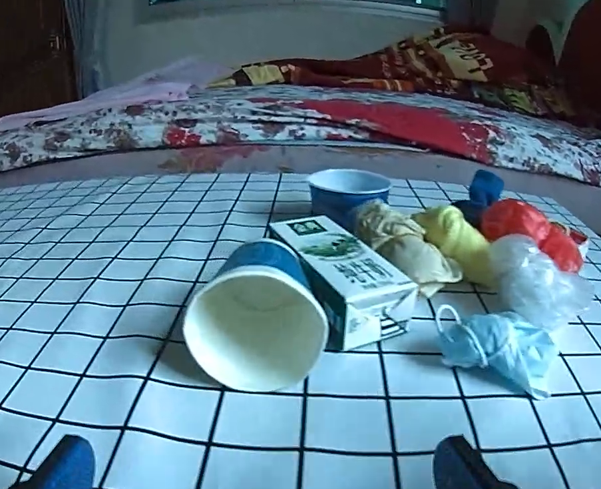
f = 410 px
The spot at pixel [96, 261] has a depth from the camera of 13.4 in.
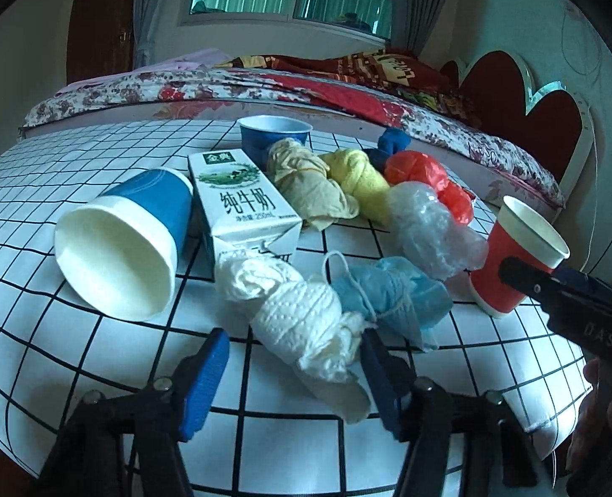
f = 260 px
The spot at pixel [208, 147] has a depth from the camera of 12.2 in.
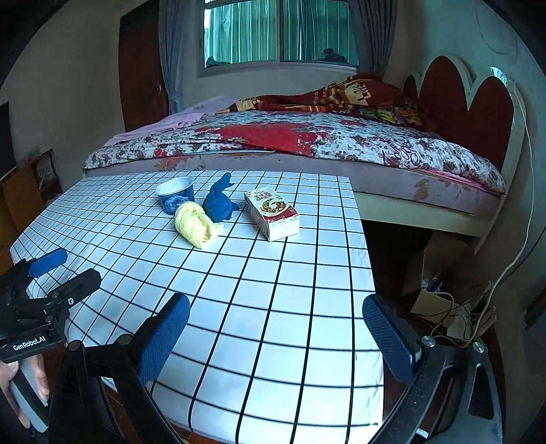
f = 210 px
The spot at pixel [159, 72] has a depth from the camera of 57.7 in.
